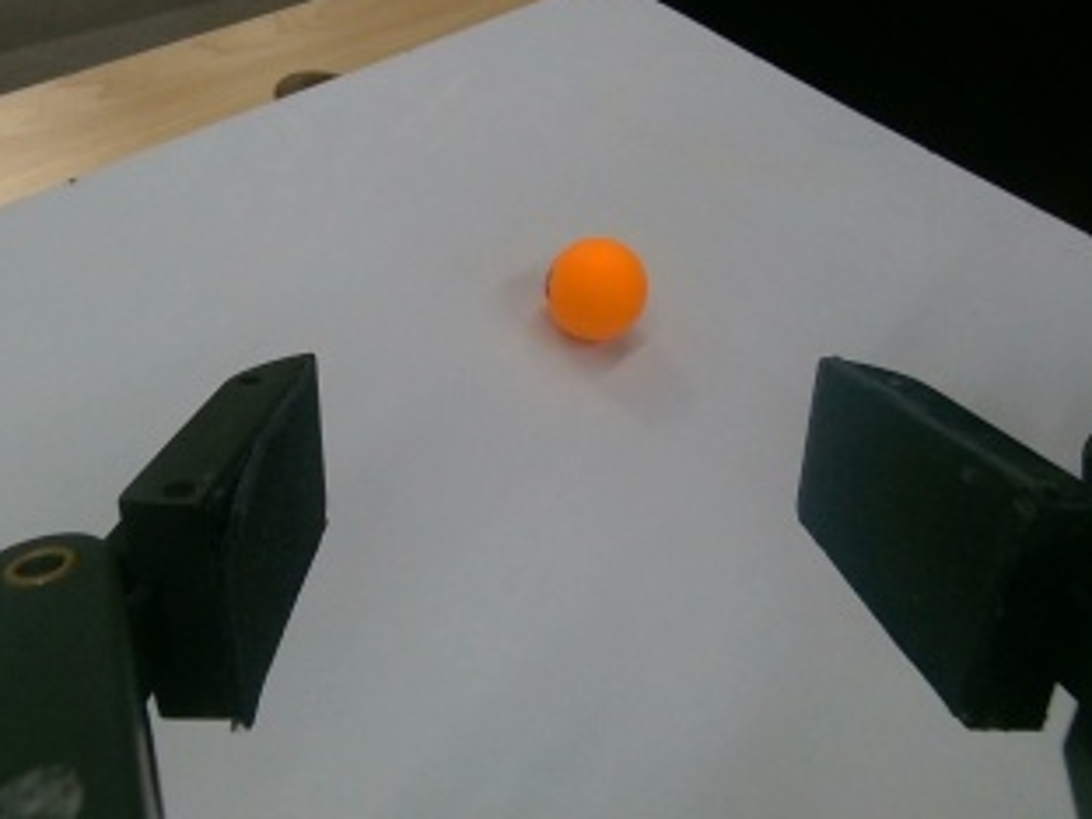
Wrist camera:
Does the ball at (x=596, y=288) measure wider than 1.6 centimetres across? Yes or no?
yes
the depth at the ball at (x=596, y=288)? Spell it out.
twenty-nine centimetres
